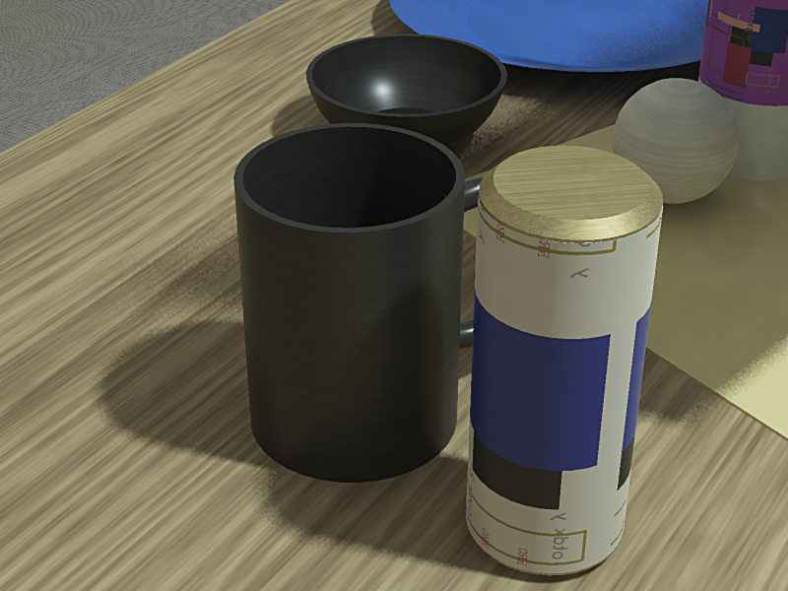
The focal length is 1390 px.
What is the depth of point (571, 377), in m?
0.407
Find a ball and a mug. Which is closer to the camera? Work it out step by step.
Ball: pixel (678, 137), depth ≈ 62.3 cm
Mug: pixel (353, 297), depth ≈ 45.1 cm
Comparison: 45.1 < 62.3
Closer to the camera: mug
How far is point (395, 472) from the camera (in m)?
0.496
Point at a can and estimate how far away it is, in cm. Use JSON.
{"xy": [558, 354], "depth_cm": 40.2}
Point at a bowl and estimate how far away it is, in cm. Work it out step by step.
Position in the image: (409, 84)
Edges: (309, 64), (497, 102)
Apparent size = √((497 - 309)² + (102 - 64)²) = 192 px
Actual size ≈ 10.0 cm
Distance from the camera = focal length · actual size / apparent size = 1390 · 10.0 / 192 = 72.4 cm
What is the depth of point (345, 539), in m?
0.470
